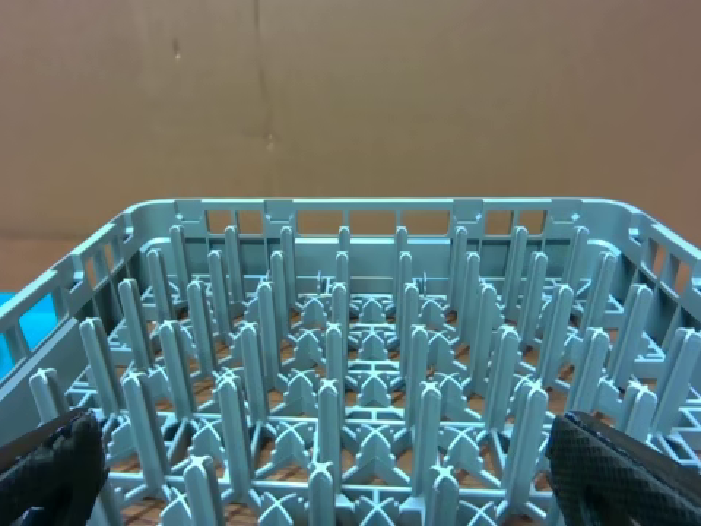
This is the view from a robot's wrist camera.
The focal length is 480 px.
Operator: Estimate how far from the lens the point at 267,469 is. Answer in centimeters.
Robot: 28.5 cm
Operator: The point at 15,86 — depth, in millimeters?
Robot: 575 mm
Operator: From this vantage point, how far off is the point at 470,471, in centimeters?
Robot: 28.6 cm
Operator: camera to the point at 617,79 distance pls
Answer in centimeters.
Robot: 52.4 cm
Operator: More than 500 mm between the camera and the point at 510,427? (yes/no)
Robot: no
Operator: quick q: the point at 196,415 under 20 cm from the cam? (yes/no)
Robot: no
